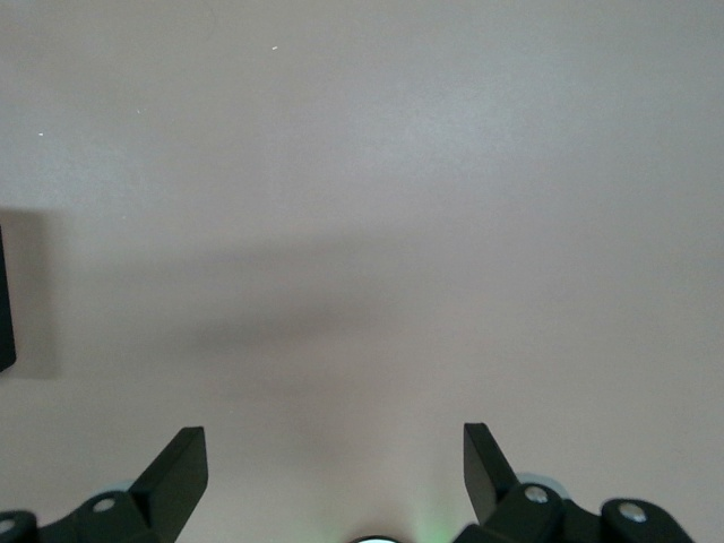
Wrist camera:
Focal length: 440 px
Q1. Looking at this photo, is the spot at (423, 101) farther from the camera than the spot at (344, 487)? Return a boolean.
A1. false

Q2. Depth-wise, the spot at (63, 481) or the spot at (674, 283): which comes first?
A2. the spot at (674, 283)

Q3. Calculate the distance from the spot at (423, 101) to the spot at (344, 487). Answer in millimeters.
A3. approx. 576 mm

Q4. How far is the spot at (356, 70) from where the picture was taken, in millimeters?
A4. approx. 548 mm

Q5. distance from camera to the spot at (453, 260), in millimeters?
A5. approx. 597 mm

